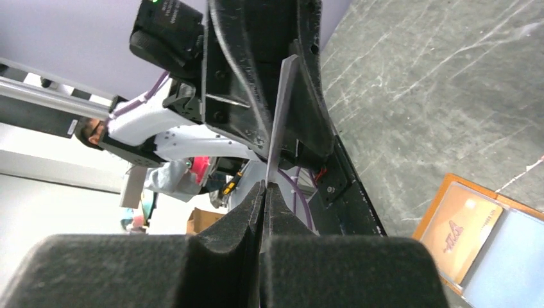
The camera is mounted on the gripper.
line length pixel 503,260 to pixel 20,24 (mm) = 940
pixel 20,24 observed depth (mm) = 621
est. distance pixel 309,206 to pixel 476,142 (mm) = 317
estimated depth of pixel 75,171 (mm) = 2999
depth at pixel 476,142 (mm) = 296
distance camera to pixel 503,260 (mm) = 232
